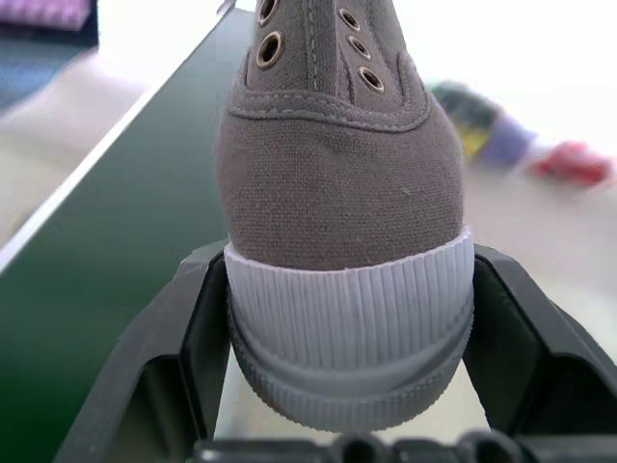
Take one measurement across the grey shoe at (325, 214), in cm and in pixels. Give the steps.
True span: about 4.7 cm
Edges: (228, 222), (461, 203)
Span in pixels = sqrt((461 - 228)^2 + (222 - 203)^2) = 234 px
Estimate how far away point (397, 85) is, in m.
0.082
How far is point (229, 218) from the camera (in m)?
0.075
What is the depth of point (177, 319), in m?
0.067
